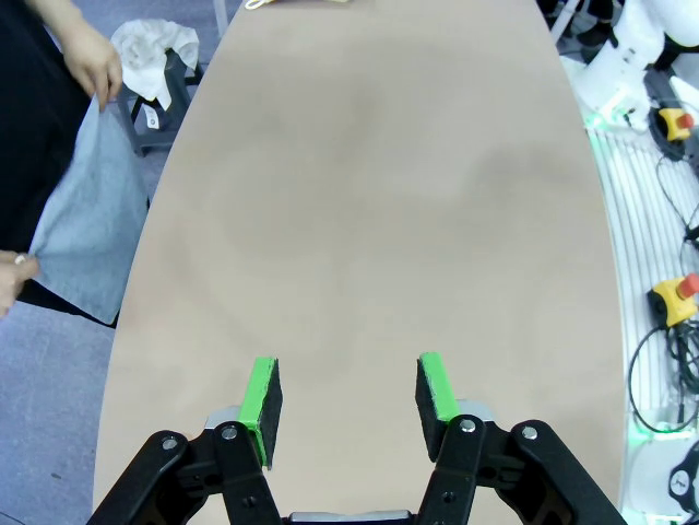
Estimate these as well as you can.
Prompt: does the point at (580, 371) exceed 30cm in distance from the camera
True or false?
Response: True.

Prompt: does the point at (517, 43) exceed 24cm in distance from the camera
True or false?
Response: True.

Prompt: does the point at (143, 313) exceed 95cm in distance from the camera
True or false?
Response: False.

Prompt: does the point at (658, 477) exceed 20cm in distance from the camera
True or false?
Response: True.

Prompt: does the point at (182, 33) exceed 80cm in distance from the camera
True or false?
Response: True.

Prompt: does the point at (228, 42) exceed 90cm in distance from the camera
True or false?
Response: False.

